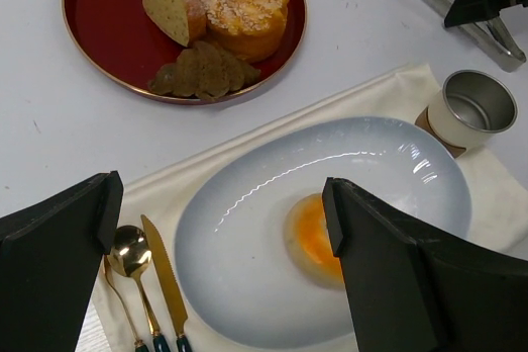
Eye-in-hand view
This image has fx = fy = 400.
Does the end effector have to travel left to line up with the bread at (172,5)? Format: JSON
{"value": true}

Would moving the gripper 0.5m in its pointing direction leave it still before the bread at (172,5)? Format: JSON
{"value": false}

